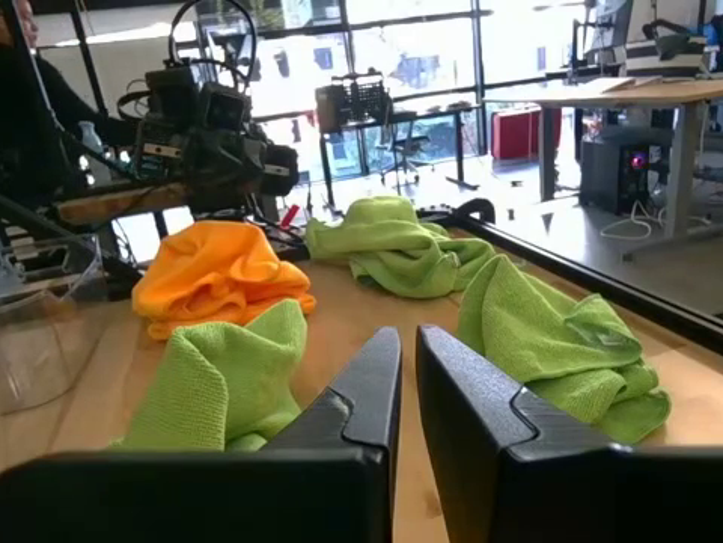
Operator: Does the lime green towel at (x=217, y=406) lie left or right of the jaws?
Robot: left
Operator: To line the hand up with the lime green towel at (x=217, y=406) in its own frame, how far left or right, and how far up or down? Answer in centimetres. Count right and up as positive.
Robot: (-8.7, -9.4)
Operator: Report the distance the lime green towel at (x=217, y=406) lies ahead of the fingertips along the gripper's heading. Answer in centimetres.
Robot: 10.8
